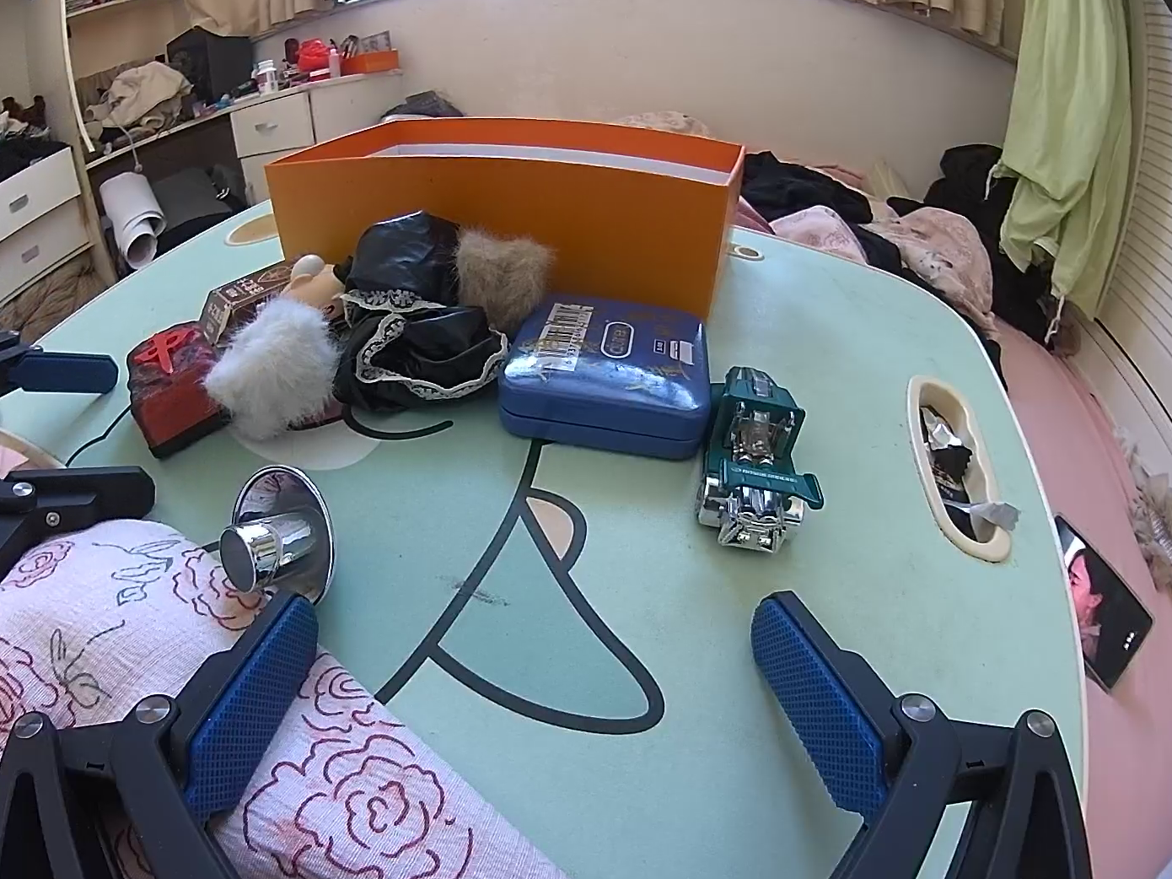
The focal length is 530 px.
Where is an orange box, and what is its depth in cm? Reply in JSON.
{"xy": [635, 209], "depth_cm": 17.3}
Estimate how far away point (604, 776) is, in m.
0.091
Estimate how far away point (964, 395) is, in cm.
18.6
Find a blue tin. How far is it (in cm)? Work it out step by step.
Location: (598, 374)
Opposite edges: (508, 359), (709, 389)
Size in the image = sqrt((709 - 508)^2 + (389 - 359)^2) = 203 px
Real size ≈ 6.3 cm
Distance from the camera = focal length * real size / size in the image = 530 * 6.3 / 203 = 16.4 cm
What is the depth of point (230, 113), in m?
1.148
